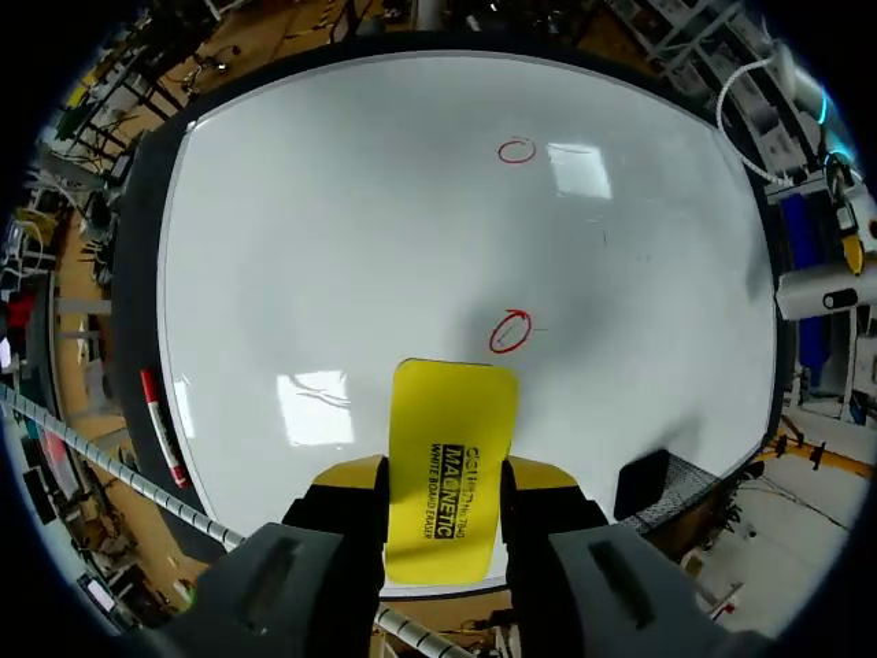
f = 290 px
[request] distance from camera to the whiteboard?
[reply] 215 millimeters.
